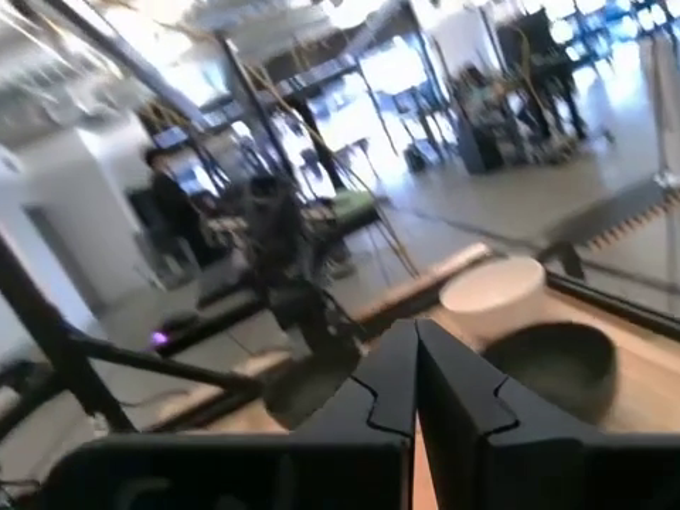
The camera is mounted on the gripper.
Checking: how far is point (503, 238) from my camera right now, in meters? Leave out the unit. 3.07
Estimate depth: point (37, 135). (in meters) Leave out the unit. 4.67
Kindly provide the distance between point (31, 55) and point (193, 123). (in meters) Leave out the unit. 1.34
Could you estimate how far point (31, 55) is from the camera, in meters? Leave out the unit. 4.07
